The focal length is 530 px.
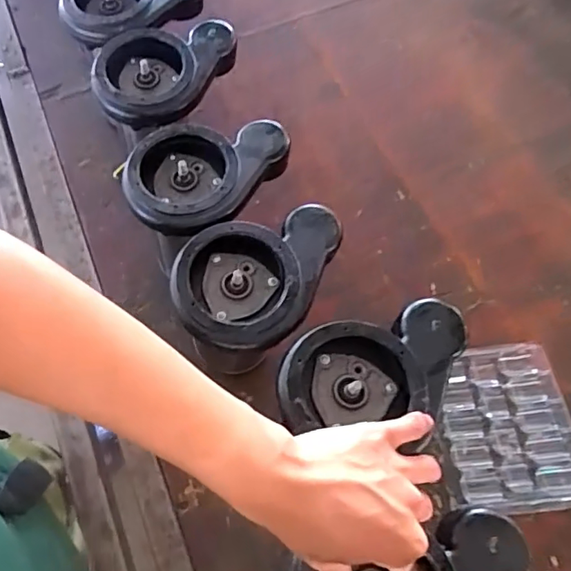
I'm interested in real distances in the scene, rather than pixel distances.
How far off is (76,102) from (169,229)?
1.322ft

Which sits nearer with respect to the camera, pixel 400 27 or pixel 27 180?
pixel 27 180

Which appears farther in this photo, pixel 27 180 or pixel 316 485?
pixel 27 180

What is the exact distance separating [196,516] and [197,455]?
1.006 feet

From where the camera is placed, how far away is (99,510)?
53.2cm

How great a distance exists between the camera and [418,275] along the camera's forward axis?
70.1 centimetres

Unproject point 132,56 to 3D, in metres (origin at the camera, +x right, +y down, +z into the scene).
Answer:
(-0.177, -0.259, 0.569)

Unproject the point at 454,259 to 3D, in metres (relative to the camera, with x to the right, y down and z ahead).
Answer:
(0.202, -0.033, 0.717)

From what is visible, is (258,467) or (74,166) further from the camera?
(74,166)

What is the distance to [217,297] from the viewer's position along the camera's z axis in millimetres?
479

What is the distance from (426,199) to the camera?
748 mm

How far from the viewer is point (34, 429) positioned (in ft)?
2.21

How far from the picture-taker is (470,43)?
3.013 ft

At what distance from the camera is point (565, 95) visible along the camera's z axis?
0.86 meters

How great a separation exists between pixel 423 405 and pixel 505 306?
308 mm

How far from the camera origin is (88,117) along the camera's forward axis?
2.464ft

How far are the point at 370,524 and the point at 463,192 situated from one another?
0.54 metres

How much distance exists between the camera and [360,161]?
2.490 ft

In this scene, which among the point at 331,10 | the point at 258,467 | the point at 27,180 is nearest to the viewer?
the point at 258,467

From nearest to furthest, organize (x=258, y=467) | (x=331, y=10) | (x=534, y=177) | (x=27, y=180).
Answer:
(x=258, y=467) → (x=27, y=180) → (x=534, y=177) → (x=331, y=10)

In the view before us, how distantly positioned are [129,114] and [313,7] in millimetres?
489

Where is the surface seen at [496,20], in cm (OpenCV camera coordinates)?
(33.0, -43.5, 93.9)

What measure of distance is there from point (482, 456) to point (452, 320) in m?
0.21
